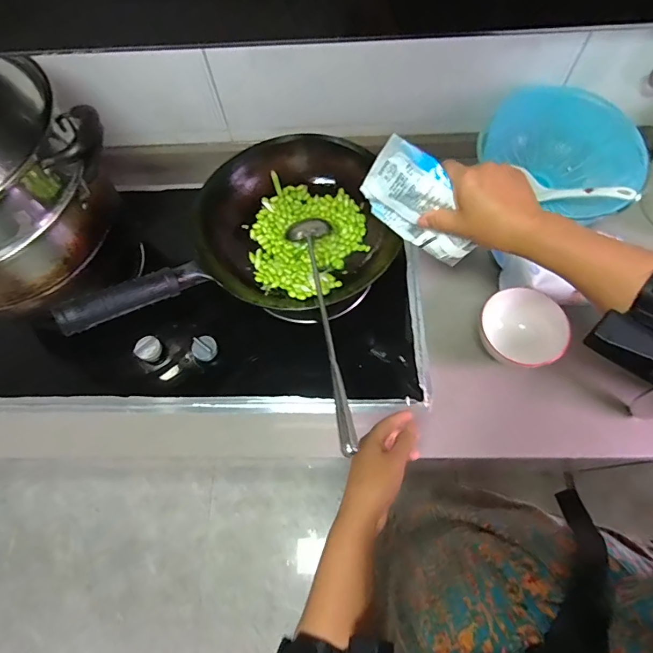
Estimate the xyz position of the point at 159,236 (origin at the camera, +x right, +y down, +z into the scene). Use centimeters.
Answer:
(-35.0, -19.0, 86.4)

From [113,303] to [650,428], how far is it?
76.3 centimetres

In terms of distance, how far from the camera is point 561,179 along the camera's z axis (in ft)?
2.446

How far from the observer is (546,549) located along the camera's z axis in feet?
1.196

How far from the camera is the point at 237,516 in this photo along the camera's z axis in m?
1.305

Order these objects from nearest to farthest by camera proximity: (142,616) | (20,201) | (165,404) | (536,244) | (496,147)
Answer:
(536,244), (20,201), (165,404), (496,147), (142,616)

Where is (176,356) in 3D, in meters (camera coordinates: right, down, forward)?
(-0.369, 0.075, 1.011)

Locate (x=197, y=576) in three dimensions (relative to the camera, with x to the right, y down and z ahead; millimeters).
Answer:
(-394, 763, 1255)

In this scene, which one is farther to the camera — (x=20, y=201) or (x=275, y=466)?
(x=275, y=466)

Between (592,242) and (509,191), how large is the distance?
3.53 inches

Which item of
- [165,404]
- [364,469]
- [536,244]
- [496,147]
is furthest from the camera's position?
[496,147]

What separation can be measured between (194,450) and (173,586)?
1.292ft

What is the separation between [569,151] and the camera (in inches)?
28.65

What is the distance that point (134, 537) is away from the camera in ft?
4.277

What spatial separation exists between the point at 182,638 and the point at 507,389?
1.187m

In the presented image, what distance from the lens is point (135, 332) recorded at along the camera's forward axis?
95.2cm

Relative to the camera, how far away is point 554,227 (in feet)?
1.232

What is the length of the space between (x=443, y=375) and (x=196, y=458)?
1.002m

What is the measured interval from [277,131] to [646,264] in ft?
2.217

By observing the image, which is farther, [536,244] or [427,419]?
[427,419]

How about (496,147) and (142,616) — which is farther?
(142,616)

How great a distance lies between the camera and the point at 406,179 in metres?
0.449

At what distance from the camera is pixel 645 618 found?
0.830 feet
